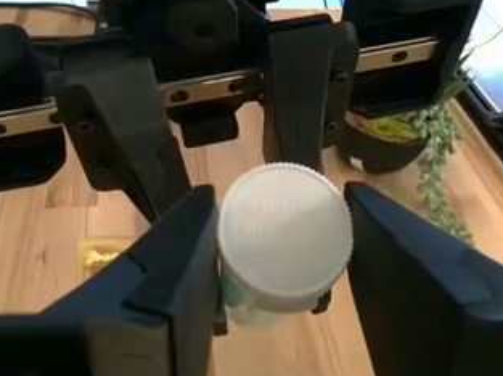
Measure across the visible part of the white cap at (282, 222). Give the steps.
Real size: about 2.8 cm
Endpoints: (277, 162), (291, 313)
Size in pixels = sqrt((291 - 277)^2 + (313 - 162)^2) = 152 px
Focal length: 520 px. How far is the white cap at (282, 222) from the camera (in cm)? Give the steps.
Distance = focal length * real size / size in pixels = 520 * 2.8 / 152 = 9.6 cm
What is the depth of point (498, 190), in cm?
50.7
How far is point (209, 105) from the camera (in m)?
0.186
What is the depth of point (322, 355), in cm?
36.4
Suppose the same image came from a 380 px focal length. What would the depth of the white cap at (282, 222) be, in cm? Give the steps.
Distance = focal length * real size / size in pixels = 380 * 2.8 / 152 = 7.0 cm
